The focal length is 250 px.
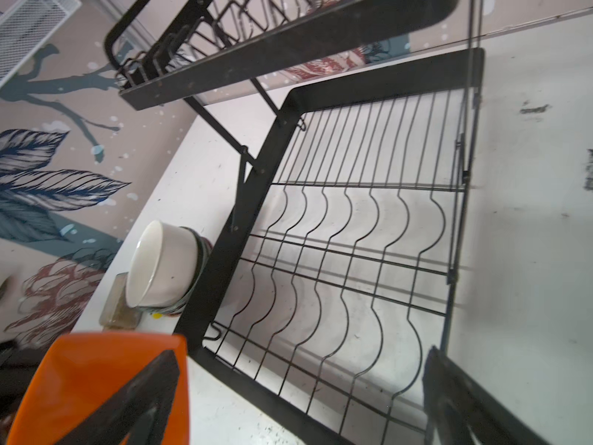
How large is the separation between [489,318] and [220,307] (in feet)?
1.11

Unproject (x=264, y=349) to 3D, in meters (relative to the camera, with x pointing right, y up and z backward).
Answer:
(-0.040, -0.150, -0.318)

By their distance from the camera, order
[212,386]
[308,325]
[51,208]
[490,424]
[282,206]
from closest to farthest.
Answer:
[490,424], [308,325], [212,386], [282,206], [51,208]

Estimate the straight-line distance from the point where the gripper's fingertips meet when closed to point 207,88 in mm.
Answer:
167

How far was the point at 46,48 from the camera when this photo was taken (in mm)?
548

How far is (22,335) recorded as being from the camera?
0.57 metres

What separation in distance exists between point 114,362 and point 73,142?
0.66 m

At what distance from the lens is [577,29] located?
30.4cm

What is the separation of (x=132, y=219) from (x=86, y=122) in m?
0.25

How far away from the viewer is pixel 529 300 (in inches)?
8.66

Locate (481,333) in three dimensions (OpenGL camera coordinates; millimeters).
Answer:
(169, -94, -226)

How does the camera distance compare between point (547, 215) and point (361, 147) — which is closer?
point (547, 215)

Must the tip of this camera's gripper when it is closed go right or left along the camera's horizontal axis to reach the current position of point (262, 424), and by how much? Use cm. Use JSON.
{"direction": "left", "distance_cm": 3.9}

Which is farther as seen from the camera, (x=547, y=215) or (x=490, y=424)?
(x=547, y=215)

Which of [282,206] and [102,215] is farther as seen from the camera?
[102,215]

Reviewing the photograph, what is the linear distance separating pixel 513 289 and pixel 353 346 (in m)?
0.16

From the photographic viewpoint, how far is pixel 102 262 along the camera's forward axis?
0.68 meters

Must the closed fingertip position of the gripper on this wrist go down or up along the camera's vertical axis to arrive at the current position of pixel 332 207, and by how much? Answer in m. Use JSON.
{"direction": "up", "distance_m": 0.069}

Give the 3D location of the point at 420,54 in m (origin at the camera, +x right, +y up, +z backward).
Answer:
(0.220, 0.279, -0.437)

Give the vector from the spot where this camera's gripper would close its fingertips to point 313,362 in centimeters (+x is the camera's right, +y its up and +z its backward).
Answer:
(1.9, -9.8, -18.8)

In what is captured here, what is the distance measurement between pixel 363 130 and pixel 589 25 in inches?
11.29

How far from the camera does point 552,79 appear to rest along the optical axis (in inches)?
11.48

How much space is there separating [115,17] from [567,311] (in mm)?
953

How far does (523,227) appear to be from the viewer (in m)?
0.24

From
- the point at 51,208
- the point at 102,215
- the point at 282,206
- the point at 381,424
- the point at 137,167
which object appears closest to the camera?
the point at 381,424

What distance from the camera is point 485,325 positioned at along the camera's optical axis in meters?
0.23

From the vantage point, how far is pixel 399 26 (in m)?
0.10
